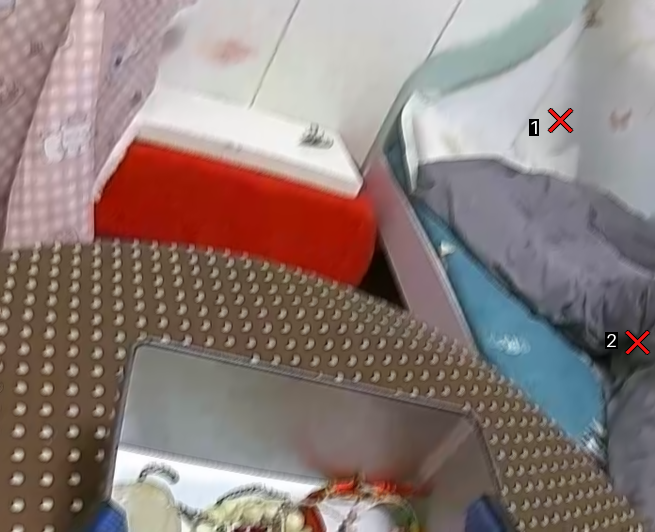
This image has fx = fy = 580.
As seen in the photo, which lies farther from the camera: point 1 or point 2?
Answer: point 1
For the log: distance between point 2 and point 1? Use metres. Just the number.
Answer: 0.93
